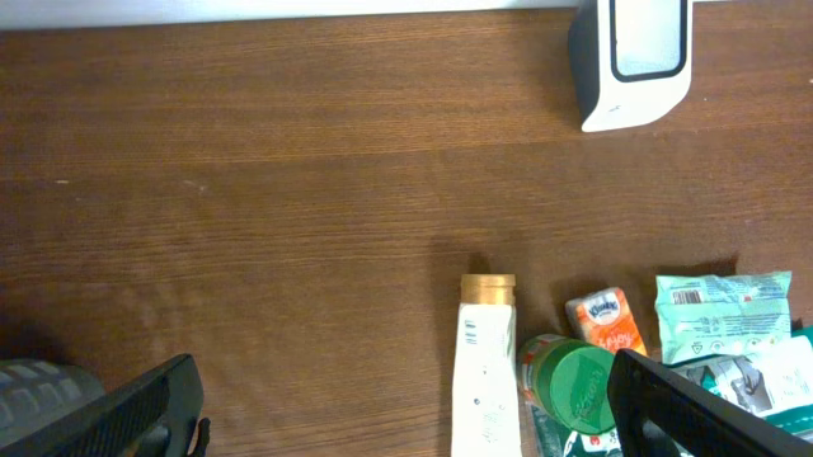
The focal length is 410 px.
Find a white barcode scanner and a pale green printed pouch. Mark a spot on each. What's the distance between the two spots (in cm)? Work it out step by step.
White barcode scanner: at (630, 33), depth ≈ 35.9 cm
Pale green printed pouch: at (724, 315), depth ≈ 38.1 cm
Difference across the image ≈ 27.2 cm
Depth difference = 38.1 − 35.9 = 2.2 cm
Straight-line distance = √(difference across the image² + depth difference²) = √(27.2² + 2.2²) = 27.3 cm
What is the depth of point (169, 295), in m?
0.376
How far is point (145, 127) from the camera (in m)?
0.395
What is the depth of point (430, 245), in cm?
40.0
